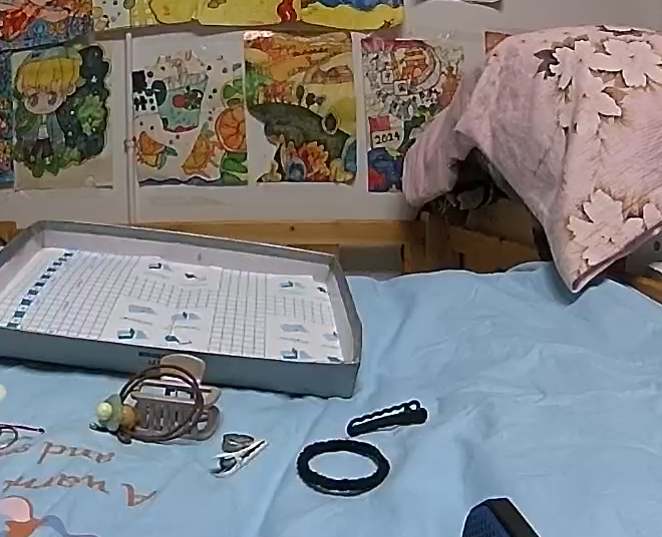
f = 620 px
How far is the spot at <475, 265> away from the spot at <59, 105>?
A. 0.48 m
B. 2.20 m
C. 4.72 m
D. 1.03 m

D. 1.03 m

Is the spot at <194, 435> nearer the camera than the spot at <475, 265>, or is it the reverse?
A. the spot at <194, 435>
B. the spot at <475, 265>

A. the spot at <194, 435>

From this vantage point, how far off is the spot at <403, 260>?
A. 1.47 m
B. 6.71 m
C. 3.14 m
D. 14.31 m

A. 1.47 m

Less than 1.6 m between the lens and the spot at <626, 122>?
A. Yes
B. No

A. Yes

For this image, is the camera closer to the spot at <419, 320> or not, when compared with the spot at <173, 38>?
A. No
B. Yes

B. Yes

